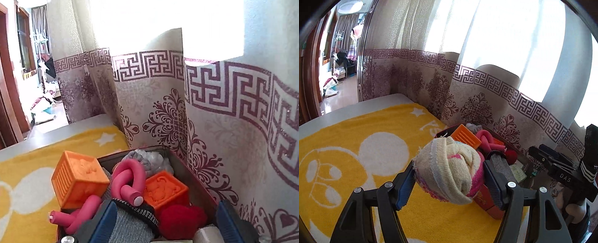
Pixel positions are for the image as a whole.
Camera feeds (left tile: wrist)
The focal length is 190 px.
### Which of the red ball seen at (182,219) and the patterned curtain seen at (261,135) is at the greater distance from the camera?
red ball

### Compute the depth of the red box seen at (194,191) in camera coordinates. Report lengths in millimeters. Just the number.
227

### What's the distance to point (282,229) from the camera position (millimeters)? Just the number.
84

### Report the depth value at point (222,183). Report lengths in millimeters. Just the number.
191

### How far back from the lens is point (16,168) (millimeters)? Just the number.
429

